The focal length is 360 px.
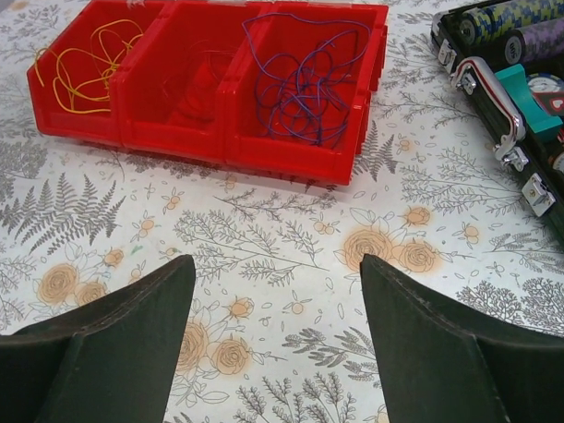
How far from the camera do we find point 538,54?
351mm

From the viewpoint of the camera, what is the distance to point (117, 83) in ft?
1.160

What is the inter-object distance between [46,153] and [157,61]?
0.183m

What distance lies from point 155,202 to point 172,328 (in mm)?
272

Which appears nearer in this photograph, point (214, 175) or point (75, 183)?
point (214, 175)

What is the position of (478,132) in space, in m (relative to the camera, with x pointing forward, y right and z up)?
(0.355, 0.193, 0.077)

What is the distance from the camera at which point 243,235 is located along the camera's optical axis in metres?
0.336

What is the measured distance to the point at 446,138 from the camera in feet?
1.171

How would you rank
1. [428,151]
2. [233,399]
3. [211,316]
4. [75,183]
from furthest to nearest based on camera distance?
[75,183] > [428,151] > [211,316] > [233,399]

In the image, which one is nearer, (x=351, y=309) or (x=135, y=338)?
(x=135, y=338)

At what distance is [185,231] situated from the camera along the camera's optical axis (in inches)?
13.69

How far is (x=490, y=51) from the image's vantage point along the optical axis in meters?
0.382

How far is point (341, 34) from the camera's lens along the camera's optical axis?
35.8 centimetres

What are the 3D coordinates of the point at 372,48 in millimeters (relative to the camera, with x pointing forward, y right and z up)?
(325, 81, 146)

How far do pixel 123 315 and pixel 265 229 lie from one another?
0.252m

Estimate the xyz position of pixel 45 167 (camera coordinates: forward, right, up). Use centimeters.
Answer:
(42.3, -27.9, 5.2)

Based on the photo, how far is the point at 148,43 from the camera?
376 millimetres

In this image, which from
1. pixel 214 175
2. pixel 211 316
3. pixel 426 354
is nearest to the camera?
pixel 426 354

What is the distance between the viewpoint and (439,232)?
12.16 inches

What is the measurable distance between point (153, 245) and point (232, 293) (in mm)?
96

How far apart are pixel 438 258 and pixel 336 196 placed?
104mm

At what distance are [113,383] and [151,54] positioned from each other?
1.230 feet

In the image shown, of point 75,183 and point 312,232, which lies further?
point 75,183
